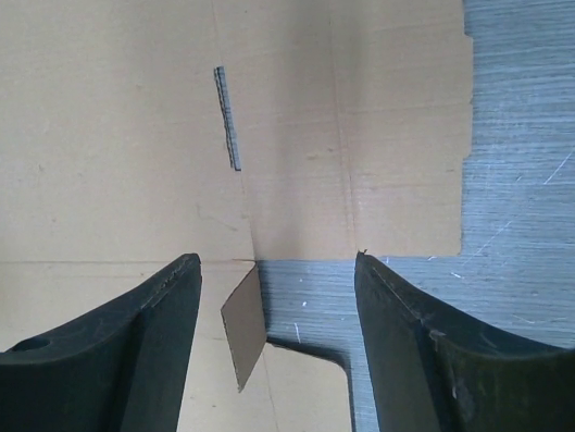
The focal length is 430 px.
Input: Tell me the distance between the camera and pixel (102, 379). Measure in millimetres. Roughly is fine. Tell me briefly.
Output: I'd estimate 70 millimeters.
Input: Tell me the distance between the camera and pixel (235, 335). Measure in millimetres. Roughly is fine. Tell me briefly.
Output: I'd estimate 255 millimeters.
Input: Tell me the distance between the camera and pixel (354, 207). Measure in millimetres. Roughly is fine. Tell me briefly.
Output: I'd estimate 249 millimeters.
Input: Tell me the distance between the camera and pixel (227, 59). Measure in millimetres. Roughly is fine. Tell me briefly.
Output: I'd estimate 231 millimeters.
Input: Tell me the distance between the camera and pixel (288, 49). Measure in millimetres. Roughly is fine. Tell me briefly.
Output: I'd estimate 223 millimeters.
